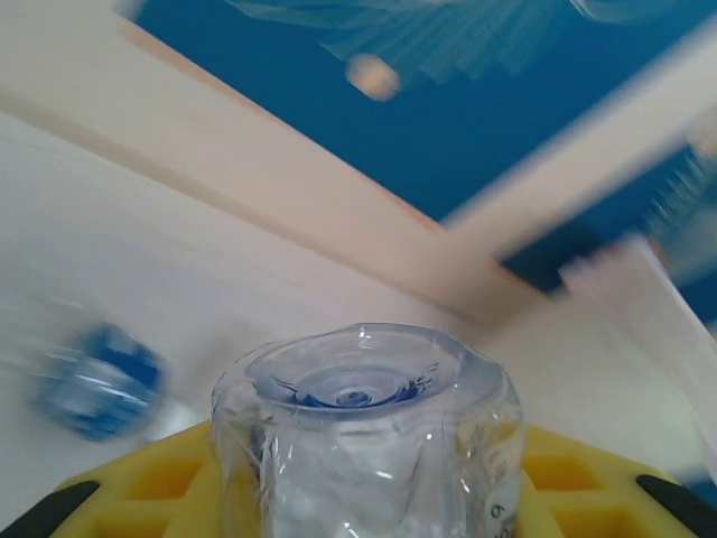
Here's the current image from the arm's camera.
the spot at x=207, y=382 behind the spot at x=542, y=433 (depth) (millimetres):
281
the spot at x=539, y=354 to the spot at x=534, y=456 dist (millimetres):
490
the spot at x=534, y=456 camera distance (millimetres):
70
the spot at x=164, y=67 distance from viewpoint (millimetres):
368
camera depth of the spot at x=78, y=258 (millimetres):
338
the spot at x=539, y=354 depth estimate (millimetres):
519
distance the spot at x=78, y=258 to the spot at x=542, y=433 (millimetres):
362
distance the spot at x=164, y=67 to the spot at x=92, y=207 (millimetres):
133
